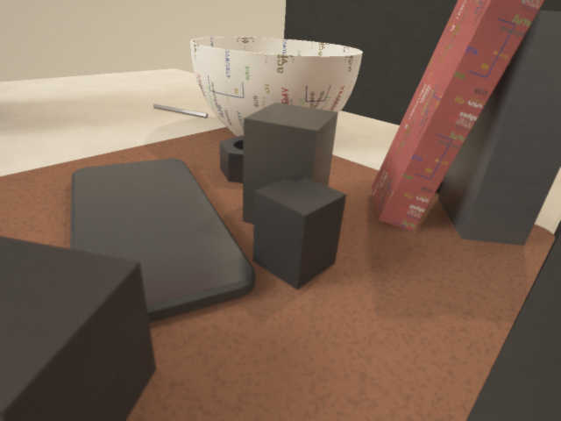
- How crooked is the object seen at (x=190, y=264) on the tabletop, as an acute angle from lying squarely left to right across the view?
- approximately 64°
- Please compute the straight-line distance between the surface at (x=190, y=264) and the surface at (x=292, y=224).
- approximately 4.6 centimeters
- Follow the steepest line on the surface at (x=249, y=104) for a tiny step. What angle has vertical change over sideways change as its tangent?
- approximately 68°
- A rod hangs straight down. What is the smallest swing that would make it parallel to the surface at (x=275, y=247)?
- approximately 0°
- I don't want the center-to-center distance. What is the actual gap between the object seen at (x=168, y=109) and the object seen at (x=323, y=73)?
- approximately 2.7 centimeters
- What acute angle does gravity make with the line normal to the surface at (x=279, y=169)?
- approximately 90°
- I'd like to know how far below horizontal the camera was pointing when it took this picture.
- approximately 29°
